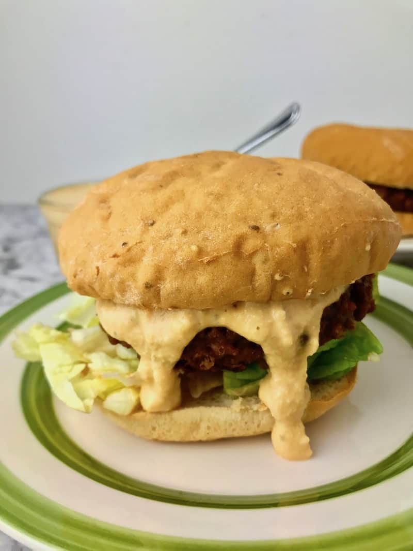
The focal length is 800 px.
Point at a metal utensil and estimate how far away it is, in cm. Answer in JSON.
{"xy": [272, 128], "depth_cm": 39.9}
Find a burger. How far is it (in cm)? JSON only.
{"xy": [218, 297], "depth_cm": 23.9}
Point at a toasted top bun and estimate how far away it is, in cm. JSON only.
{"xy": [223, 231], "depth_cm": 24.1}
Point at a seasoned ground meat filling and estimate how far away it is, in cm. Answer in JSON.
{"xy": [249, 352], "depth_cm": 25.3}
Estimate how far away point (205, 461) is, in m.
0.26
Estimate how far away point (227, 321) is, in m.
0.24
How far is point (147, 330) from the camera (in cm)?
25.0
